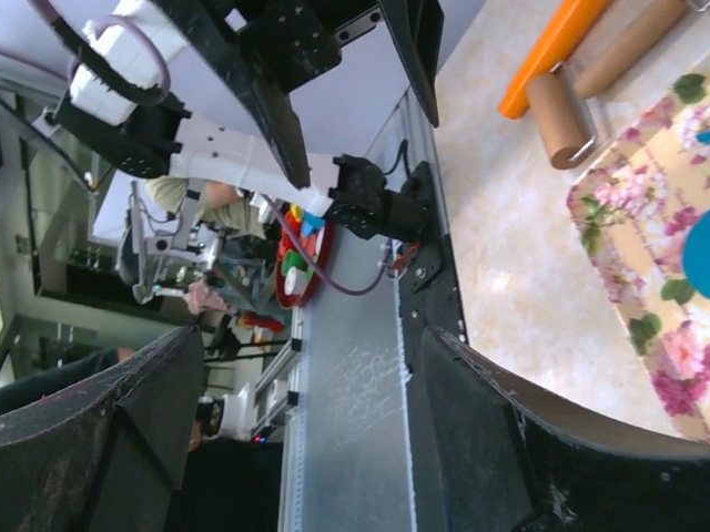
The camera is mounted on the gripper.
I want to add a text label beside the wooden roller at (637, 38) on its side facing the gripper. Should it go to the right or left of the wooden roller?

left

After the wrist spins the camera 360 degrees about its viewing axis, where does the wooden roller appear, right or left?

right

